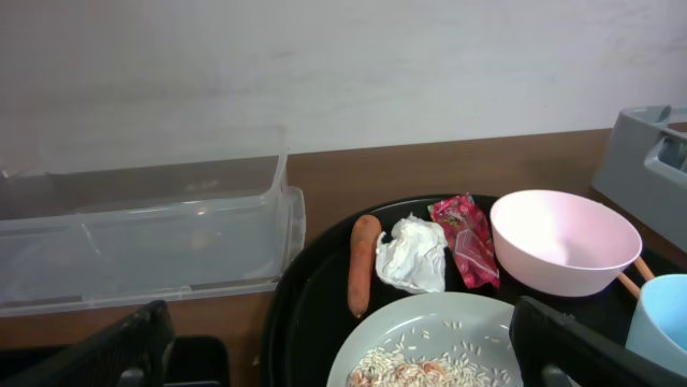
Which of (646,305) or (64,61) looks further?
(64,61)

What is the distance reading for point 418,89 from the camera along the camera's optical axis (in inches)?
23.36

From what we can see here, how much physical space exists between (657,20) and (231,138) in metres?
0.737

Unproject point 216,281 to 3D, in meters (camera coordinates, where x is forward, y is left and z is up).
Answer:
(0.342, 0.126, -0.085)

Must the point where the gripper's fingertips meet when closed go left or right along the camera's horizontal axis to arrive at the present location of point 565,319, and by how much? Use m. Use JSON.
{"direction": "right", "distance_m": 0.050}

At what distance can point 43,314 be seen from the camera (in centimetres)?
33.6

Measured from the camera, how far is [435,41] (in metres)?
0.559

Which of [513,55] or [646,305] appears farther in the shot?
[513,55]

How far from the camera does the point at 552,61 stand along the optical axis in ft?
1.924

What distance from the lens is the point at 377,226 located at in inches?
14.70

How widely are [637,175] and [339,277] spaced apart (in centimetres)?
37.0

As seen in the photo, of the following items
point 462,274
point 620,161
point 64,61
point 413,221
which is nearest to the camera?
point 462,274

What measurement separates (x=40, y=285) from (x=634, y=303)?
21.24 inches

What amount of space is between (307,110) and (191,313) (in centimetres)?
38.2

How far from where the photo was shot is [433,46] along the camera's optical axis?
0.563m

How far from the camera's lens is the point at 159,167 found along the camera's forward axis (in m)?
0.591

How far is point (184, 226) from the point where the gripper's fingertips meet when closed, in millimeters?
242

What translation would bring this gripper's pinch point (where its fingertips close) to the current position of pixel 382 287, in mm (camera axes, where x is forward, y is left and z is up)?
(234, -37, -54)

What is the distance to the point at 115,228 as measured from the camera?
0.949 feet

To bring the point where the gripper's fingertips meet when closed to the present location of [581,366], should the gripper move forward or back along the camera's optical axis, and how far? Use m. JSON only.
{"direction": "back", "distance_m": 0.026}

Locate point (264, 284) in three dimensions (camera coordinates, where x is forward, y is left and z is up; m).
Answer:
(0.342, 0.078, -0.088)

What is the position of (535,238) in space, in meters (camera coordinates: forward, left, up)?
(0.368, -0.203, -0.046)

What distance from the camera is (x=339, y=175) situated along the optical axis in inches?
21.58

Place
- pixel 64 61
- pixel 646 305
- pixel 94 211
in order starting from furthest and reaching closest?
pixel 64 61
pixel 94 211
pixel 646 305

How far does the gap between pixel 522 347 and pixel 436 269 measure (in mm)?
253

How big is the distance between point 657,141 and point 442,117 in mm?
303

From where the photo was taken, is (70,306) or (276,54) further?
(276,54)
